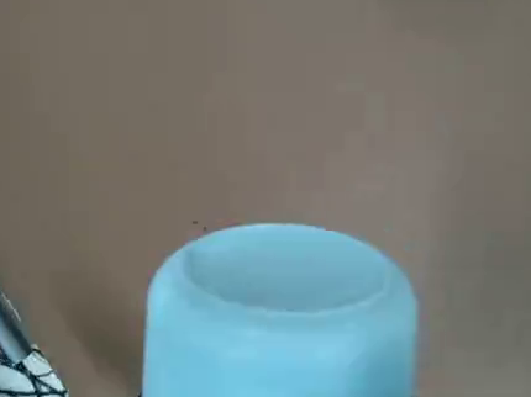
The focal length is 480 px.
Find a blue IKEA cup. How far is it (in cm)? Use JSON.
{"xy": [279, 353], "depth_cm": 8.9}
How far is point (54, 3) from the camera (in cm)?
37.0
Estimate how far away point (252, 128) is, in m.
0.389
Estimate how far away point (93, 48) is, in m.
0.383
